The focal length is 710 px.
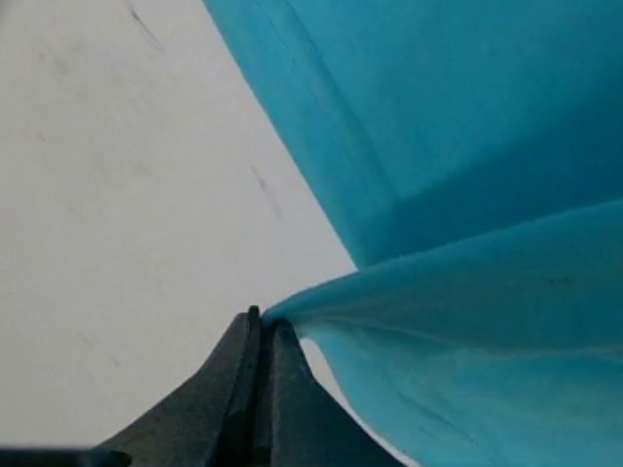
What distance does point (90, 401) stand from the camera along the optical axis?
28.6cm

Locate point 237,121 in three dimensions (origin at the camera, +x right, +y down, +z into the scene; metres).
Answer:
(-0.020, -0.030, 0.192)

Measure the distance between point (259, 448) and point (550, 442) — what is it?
0.131 meters

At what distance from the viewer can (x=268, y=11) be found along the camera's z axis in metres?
0.173

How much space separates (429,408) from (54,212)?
5.65 inches

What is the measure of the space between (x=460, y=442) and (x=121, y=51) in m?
0.148

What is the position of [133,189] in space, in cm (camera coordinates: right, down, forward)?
(-5.6, -1.4, 22.1)

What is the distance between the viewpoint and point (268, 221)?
0.662 ft

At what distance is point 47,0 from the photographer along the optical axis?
0.672 feet

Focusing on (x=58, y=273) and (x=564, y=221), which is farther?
(x=58, y=273)

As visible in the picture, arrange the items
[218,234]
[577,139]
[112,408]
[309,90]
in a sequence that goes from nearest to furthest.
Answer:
[577,139], [309,90], [218,234], [112,408]

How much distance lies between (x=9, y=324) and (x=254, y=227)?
0.144 meters

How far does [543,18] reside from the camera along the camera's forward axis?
0.479ft

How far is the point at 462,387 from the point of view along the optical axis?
18.8 cm

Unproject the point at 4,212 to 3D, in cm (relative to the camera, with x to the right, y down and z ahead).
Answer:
(-11.4, -0.8, 25.8)

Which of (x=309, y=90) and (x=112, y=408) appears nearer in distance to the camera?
(x=309, y=90)

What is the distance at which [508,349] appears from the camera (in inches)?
6.81

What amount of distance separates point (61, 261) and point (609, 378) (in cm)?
18.6

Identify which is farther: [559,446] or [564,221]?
[559,446]

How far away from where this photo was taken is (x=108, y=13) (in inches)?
7.73

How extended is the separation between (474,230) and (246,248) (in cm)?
7.0

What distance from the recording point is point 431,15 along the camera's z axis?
0.156 meters

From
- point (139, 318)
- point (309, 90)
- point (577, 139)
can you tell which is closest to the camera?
point (577, 139)
